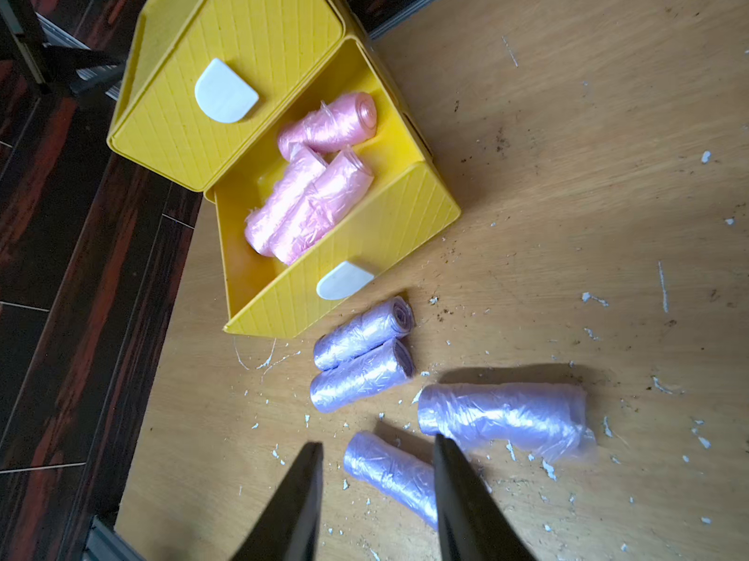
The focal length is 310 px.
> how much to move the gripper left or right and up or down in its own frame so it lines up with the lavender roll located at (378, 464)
Go 0.01 m to the right and 0.14 m down.
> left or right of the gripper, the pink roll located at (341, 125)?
From what I can see, left.
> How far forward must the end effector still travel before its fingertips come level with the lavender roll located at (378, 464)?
About 0.10 m.
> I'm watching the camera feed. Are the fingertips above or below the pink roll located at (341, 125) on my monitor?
In the image, the fingertips are below the pink roll located at (341, 125).
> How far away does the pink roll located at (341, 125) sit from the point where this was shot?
Roughly 0.27 m.
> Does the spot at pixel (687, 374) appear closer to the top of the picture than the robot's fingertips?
Yes.
